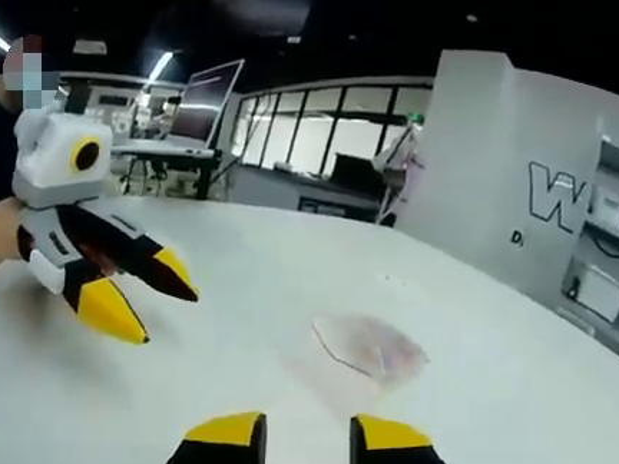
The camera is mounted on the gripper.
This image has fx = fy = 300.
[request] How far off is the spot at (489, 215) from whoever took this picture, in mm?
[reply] Roughly 2427 millimetres.
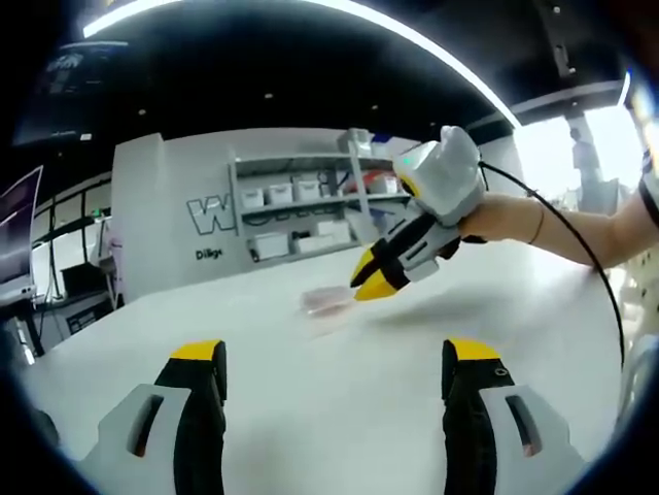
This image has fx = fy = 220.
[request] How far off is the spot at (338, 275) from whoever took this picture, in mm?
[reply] Roughly 595 millimetres.
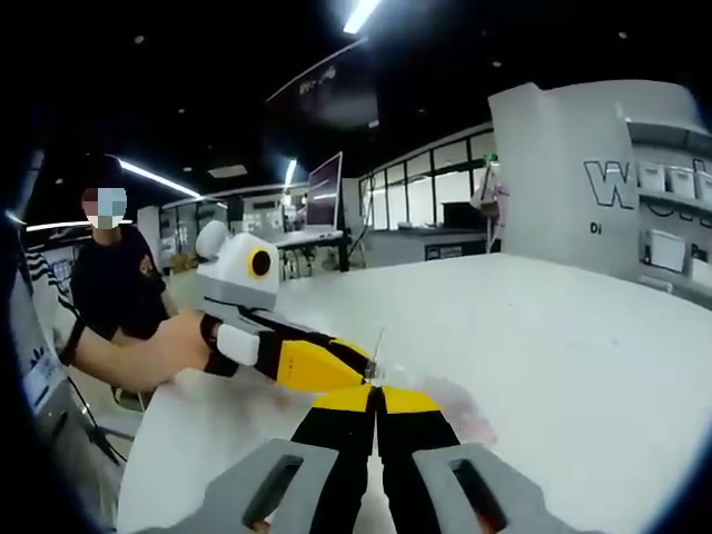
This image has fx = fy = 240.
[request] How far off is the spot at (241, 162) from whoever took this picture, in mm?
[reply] Roughly 4232 millimetres.
